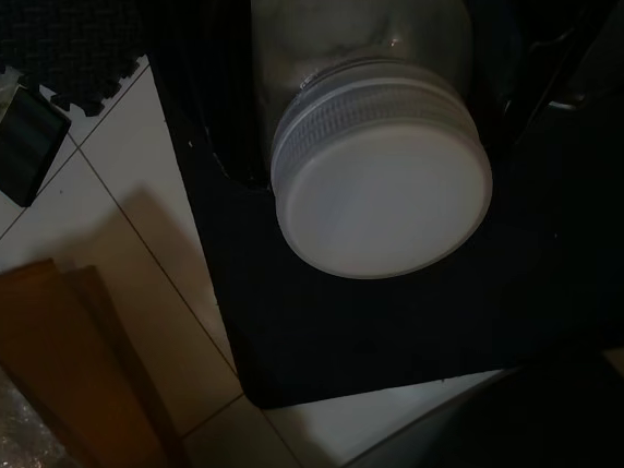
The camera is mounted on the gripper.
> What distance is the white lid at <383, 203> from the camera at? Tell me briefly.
Roughly 67 millimeters.
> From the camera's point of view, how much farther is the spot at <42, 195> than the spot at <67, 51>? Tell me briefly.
Close to 137 millimeters.
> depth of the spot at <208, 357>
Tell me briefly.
Around 761 millimeters.
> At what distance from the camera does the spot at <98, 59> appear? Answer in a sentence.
Its depth is about 735 millimeters.
